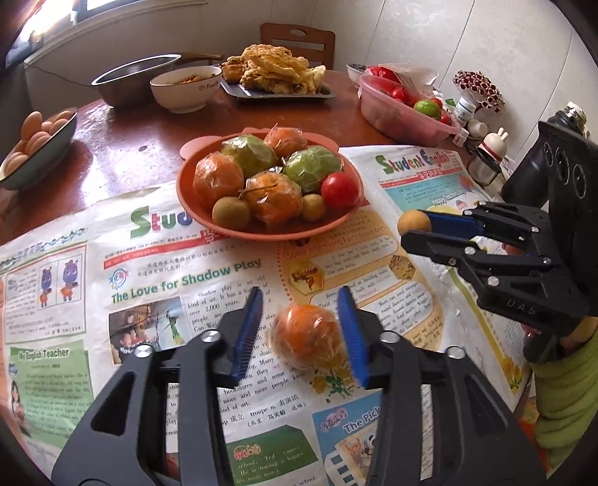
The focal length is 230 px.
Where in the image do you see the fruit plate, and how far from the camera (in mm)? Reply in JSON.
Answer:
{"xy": [194, 214], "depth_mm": 143}

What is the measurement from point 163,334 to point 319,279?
113mm

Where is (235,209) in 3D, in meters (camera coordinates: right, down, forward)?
(-0.042, -0.020, 0.149)

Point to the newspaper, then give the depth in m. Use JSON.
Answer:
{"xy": [150, 298], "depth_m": 0.126}

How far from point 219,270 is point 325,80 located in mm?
556

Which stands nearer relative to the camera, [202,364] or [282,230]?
[202,364]

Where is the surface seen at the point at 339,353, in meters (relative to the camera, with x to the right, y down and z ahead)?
(0.026, 0.073, 0.132)

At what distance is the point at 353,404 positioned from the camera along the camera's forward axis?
11.4 cm

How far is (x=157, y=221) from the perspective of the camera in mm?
159

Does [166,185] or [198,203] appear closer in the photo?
[198,203]

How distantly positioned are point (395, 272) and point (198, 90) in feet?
1.059

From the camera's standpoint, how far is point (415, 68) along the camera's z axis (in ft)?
1.130

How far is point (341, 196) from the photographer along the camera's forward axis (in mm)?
167

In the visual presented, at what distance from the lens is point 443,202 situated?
10.21 inches

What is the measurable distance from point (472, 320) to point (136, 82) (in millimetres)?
551

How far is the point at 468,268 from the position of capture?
10.8cm

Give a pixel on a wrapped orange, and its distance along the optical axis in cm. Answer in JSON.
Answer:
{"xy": [307, 338], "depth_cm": 10.7}

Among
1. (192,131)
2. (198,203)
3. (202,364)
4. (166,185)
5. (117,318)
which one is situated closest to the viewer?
(202,364)

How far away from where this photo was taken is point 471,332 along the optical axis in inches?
6.12

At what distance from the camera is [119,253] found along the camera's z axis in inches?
5.38
